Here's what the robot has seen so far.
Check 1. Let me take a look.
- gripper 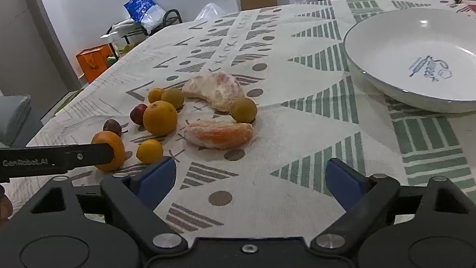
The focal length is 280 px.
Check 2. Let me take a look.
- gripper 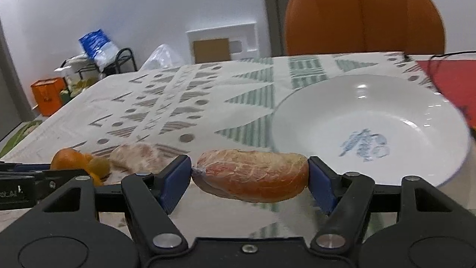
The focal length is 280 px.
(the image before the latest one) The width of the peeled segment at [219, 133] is 2.8 centimetres.
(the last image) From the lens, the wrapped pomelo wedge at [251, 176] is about 11.9 centimetres away.
